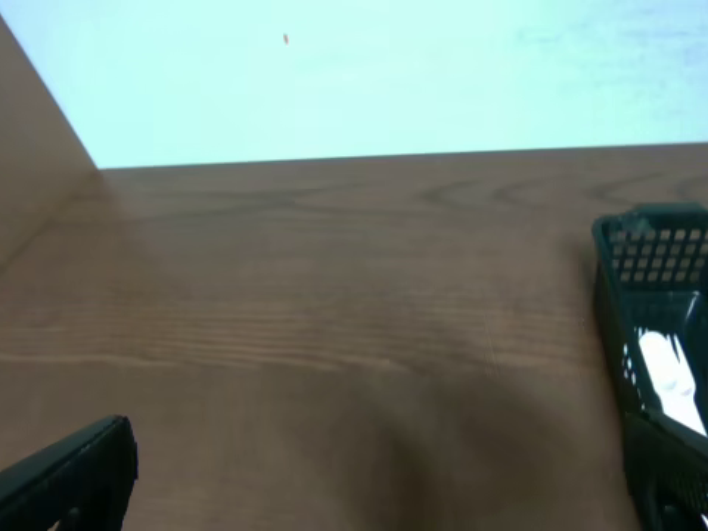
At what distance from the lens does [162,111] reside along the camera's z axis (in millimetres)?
680

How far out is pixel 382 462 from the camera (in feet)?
1.186

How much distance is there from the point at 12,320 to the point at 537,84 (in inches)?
25.86

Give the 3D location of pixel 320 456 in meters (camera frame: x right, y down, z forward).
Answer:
(-0.025, 0.148, 0.375)

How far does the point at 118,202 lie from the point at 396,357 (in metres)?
0.484

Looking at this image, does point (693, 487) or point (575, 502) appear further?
point (575, 502)

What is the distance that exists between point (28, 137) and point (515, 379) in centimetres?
67.6

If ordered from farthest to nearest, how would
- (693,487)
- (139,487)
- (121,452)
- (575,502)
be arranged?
1. (139,487)
2. (575,502)
3. (121,452)
4. (693,487)

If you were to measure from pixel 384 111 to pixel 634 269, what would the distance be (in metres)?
0.364

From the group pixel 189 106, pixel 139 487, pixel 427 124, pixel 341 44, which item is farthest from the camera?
pixel 189 106

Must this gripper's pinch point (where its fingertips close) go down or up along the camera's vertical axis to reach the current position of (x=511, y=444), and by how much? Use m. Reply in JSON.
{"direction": "down", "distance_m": 0.102}

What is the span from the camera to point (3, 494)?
68mm

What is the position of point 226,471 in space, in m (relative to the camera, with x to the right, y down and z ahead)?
(-0.098, 0.160, 0.380)

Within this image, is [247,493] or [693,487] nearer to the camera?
[693,487]

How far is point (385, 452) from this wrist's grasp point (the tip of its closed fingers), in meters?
0.295

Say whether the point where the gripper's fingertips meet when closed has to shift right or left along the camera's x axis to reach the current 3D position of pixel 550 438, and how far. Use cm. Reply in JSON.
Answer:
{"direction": "right", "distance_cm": 14.2}

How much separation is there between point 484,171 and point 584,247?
0.579ft

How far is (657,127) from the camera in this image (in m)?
0.573

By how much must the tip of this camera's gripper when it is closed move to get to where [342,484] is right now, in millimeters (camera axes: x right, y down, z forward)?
(-15, 128, 260)

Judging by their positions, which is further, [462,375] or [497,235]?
[497,235]

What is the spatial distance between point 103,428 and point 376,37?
1.832 feet

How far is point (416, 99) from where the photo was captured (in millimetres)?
604

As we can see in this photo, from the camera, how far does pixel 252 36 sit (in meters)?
0.583

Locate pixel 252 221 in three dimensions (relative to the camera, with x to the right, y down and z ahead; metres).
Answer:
(-0.124, -0.054, 0.610)

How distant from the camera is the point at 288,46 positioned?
1.917ft

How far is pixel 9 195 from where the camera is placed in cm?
63.4

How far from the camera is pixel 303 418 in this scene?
0.401 m
